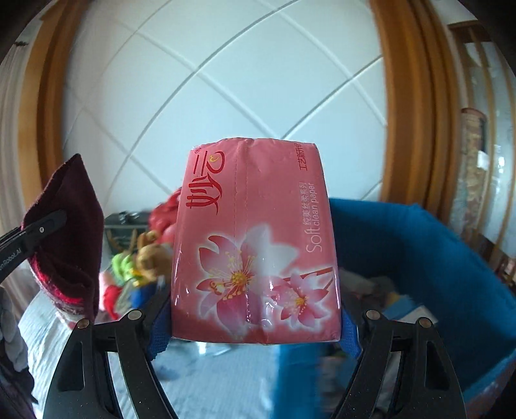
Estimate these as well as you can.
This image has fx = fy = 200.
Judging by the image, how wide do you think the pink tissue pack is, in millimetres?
79
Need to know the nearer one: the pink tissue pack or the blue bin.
pink tissue pack
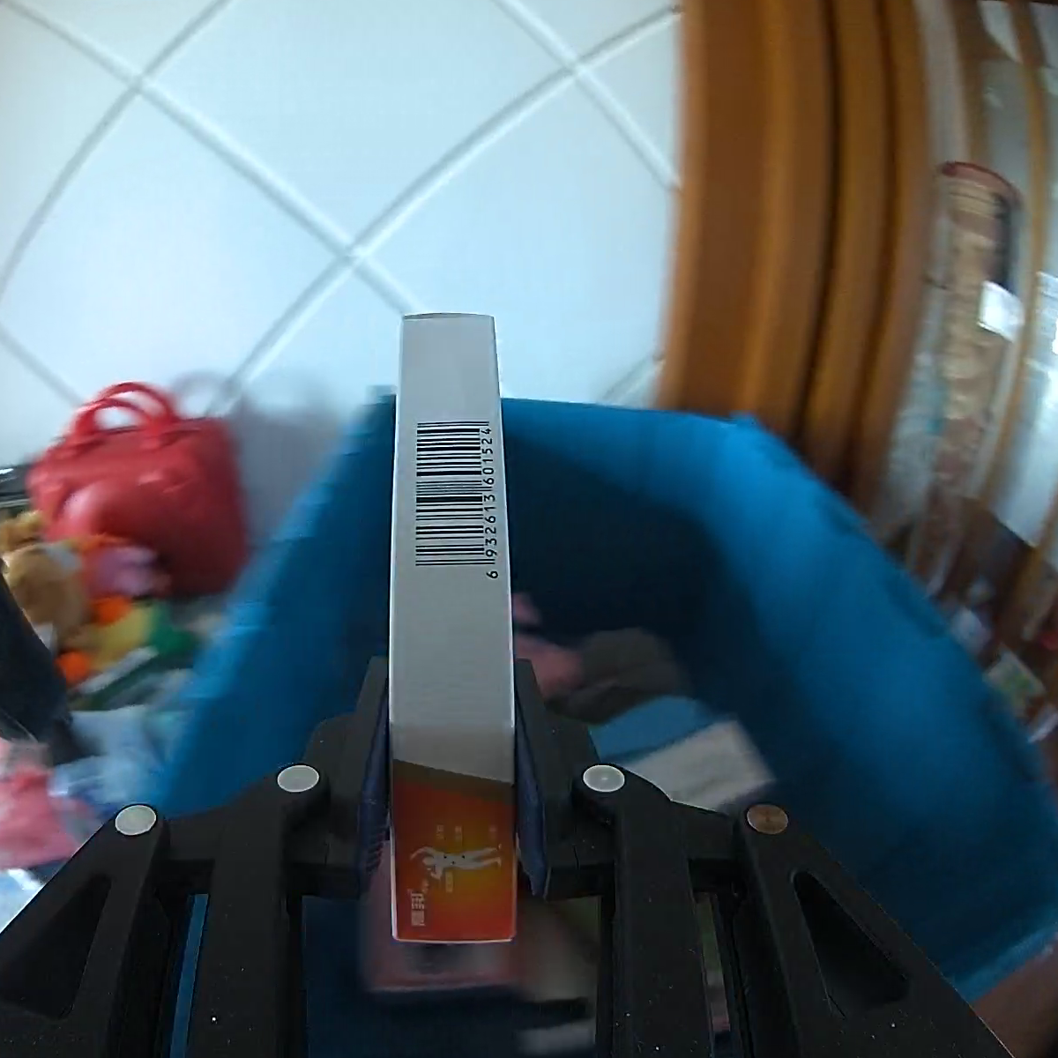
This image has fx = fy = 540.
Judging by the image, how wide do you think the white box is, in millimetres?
23
